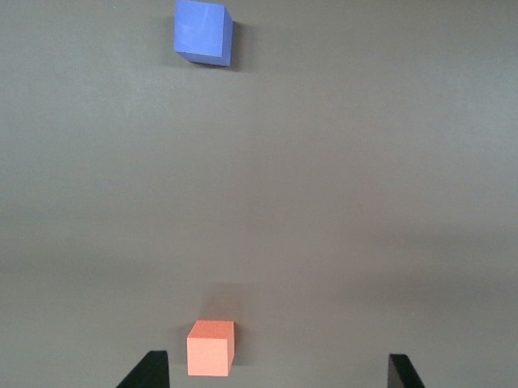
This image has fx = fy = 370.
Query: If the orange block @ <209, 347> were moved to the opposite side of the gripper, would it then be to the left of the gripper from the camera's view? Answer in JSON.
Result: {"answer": "no"}
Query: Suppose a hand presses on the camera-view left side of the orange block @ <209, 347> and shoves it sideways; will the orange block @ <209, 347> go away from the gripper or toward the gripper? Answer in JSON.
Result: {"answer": "toward the gripper"}
